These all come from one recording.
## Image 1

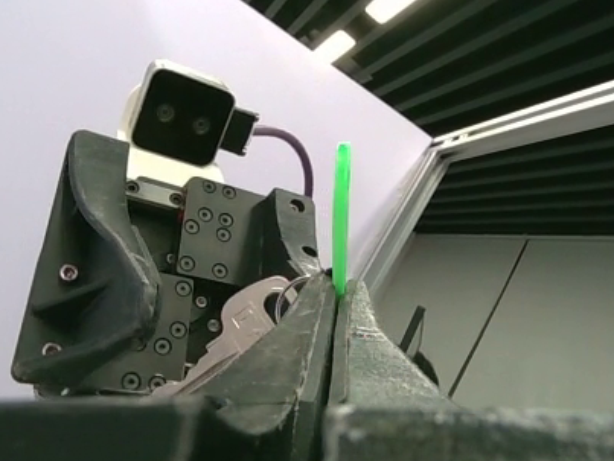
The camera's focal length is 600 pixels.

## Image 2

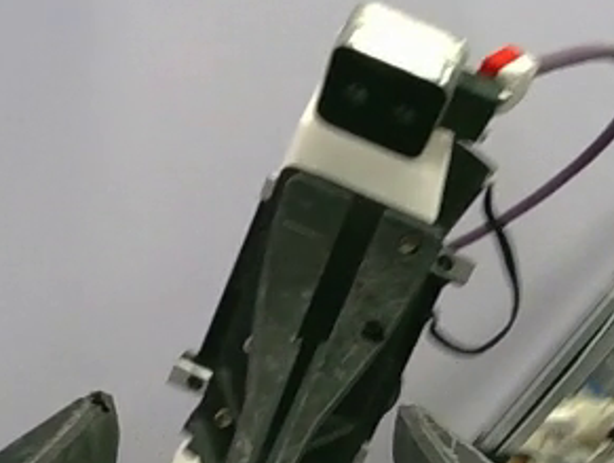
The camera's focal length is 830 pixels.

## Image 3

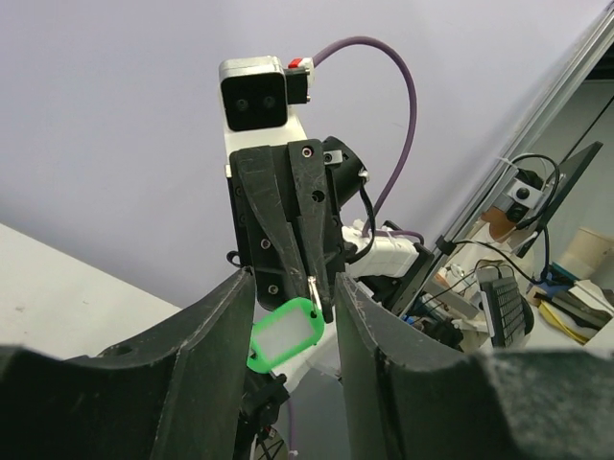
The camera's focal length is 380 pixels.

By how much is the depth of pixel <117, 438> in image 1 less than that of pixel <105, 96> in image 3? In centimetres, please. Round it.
67 cm
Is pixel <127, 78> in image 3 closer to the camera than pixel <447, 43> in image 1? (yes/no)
Yes
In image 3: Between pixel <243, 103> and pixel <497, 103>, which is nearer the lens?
Pixel <243, 103>
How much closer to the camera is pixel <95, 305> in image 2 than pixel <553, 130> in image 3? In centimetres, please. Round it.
283 cm
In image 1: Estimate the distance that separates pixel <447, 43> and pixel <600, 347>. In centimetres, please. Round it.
185 cm
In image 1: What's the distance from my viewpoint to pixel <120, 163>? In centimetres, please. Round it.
25 cm
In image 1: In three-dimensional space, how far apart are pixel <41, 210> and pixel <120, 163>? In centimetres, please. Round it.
55 cm
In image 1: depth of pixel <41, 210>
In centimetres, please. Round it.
74 cm
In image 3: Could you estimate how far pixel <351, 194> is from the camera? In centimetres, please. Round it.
34 cm
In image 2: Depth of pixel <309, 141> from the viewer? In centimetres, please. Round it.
30 cm
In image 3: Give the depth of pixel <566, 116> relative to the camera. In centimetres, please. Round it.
360 cm
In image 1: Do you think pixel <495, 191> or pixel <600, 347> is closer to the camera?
Pixel <600, 347>
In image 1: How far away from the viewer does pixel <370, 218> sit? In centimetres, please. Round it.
86 cm
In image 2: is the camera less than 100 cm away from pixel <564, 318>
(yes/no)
Yes
